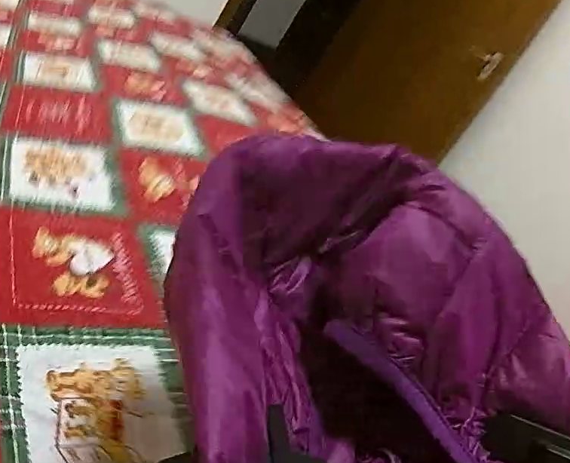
Of the two, the spot at column 307, row 397 and the spot at column 516, row 47, the farther is the spot at column 516, row 47.
The z-distance from the camera to the spot at column 168, row 88 is 0.427 m.
A straight line from the spot at column 516, row 47 to the spot at column 168, row 88 would be 1.642 m long.
Along the camera's viewing axis, the spot at column 494, row 18 is 1.622 m out.
The distance from the camera to the spot at column 446, row 47 is 1.790 m.
